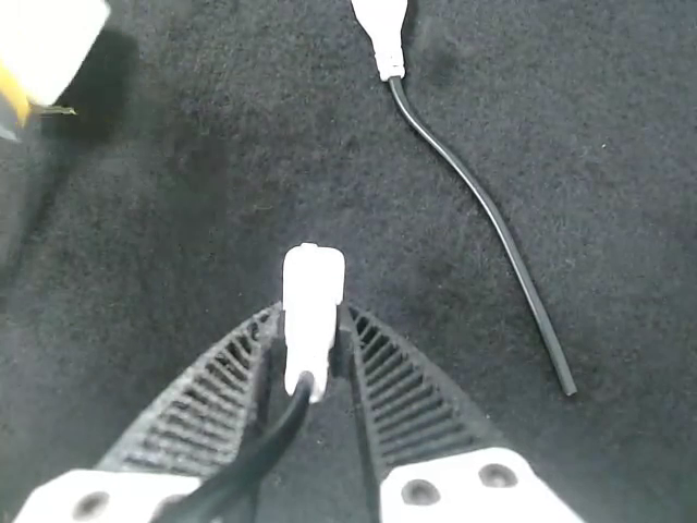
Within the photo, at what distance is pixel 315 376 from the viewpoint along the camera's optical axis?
0.119 m

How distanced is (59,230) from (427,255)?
0.142 meters

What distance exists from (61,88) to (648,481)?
0.791 ft

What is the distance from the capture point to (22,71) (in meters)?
0.175

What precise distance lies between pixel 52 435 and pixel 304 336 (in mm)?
121

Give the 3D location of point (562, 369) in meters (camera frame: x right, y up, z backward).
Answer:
(0.071, -0.037, -0.161)

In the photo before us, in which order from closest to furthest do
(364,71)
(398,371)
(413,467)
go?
(413,467), (398,371), (364,71)

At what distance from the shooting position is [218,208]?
18.7cm

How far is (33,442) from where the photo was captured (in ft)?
0.592

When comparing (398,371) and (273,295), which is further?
(273,295)

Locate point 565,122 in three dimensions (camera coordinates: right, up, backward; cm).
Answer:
(7.9, 4.7, -17.7)

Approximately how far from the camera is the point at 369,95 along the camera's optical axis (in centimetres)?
18.7

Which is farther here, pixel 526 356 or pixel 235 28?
pixel 235 28

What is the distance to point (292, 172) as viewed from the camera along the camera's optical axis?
186mm

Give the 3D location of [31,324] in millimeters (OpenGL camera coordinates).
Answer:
(-118, -26, -188)

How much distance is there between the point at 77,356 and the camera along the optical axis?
18.4cm

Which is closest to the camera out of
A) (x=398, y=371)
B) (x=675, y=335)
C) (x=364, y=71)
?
(x=398, y=371)

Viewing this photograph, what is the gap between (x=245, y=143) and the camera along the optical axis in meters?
0.190

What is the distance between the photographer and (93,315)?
0.610 feet

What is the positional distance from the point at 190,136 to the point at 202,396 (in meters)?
0.128

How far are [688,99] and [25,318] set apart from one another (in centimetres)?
25.5

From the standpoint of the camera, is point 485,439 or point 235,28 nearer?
point 485,439

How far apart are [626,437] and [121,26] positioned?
0.793ft
